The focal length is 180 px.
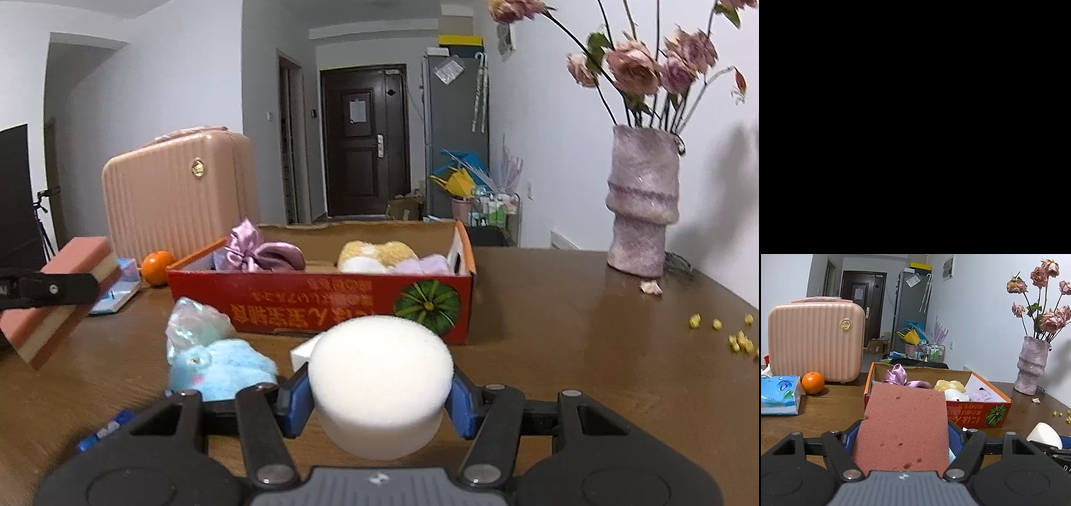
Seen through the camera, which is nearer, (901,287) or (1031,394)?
(1031,394)

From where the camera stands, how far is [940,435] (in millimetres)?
127

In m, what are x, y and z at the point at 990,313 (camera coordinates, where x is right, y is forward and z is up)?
(0.608, 1.275, 0.529)

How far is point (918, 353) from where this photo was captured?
2.411 m

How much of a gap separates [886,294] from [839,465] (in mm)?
4894

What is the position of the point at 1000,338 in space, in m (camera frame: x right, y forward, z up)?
(0.623, 1.174, 0.300)

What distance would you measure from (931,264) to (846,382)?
3230mm

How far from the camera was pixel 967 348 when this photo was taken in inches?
64.31

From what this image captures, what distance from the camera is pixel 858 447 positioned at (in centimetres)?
11.0

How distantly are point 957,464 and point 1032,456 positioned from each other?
0.037 metres

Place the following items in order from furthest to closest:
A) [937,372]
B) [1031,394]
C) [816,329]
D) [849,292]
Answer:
[849,292] > [1031,394] > [937,372] > [816,329]

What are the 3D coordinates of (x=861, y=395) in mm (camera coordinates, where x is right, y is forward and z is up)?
(-145, 455, -41)

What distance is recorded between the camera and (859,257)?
12.042 feet

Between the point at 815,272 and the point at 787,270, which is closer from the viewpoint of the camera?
the point at 787,270

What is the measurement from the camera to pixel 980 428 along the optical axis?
14.96 inches

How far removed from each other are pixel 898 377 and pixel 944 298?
220.1 cm

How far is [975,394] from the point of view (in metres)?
0.445

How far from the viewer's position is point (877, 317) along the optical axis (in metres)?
4.493

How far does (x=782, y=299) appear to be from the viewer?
1.916 metres

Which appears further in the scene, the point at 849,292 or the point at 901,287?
the point at 849,292

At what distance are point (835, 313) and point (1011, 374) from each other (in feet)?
3.527

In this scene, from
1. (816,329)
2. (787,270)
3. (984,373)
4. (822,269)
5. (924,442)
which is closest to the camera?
(924,442)

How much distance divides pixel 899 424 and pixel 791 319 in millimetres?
464
